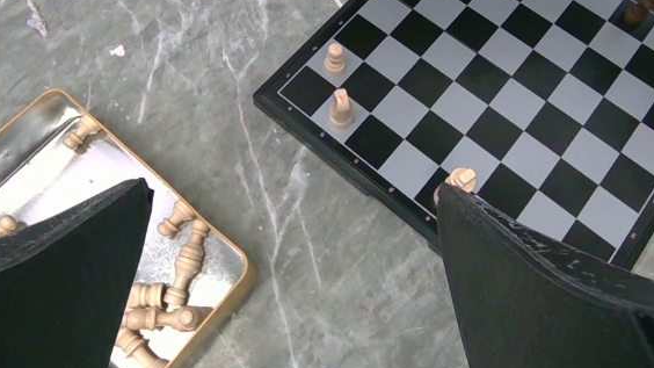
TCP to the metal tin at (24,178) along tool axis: 4.9 inches.
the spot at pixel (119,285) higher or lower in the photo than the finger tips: Lower.
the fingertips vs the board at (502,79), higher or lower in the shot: Lower.
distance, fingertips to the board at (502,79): 11.3 inches.
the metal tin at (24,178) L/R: Left.
